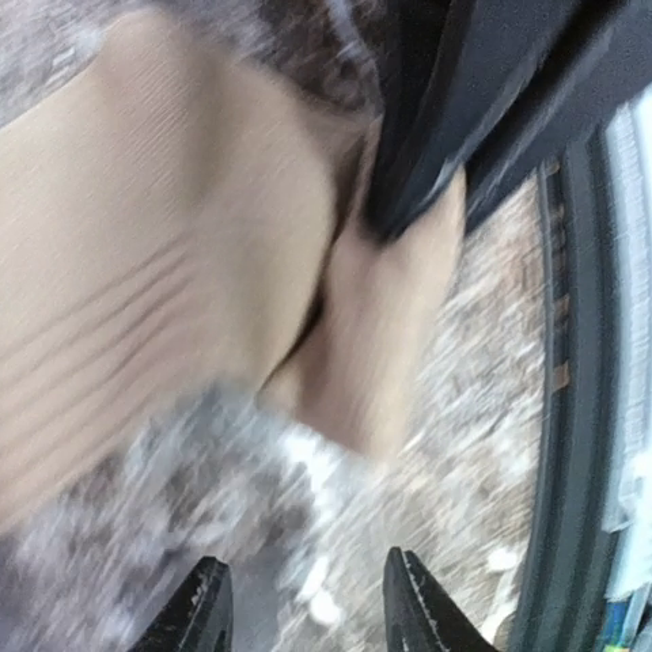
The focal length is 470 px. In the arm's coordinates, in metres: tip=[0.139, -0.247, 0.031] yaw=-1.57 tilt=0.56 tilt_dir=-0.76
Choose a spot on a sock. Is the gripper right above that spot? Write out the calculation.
Sock: pixel (106, 313)
Spot straight below the gripper: (276, 536)
Offset right in the image ≈ -0.038 m
Offset up in the image ≈ 0.058 m
Image right, in the arm's axes = (cos(yaw), sin(yaw)) = (cos(-1.57), sin(-1.57)) = (0.001, -1.000)
Image up, in the arm's axes = (-sin(yaw), cos(yaw)) = (1.000, 0.001)
Move = offset right × image right + offset up × image up = -0.038 × (0.001, -1.000) + 0.058 × (1.000, 0.001) = (0.058, 0.038) m
New position = tip + move = (0.139, -0.247) + (0.058, 0.038) = (0.197, -0.209) m
Distance to move = √(0.058² + 0.038²) = 0.069 m
Lined up (within 0.02 m)? 0.069 ≥ 0.02, so no
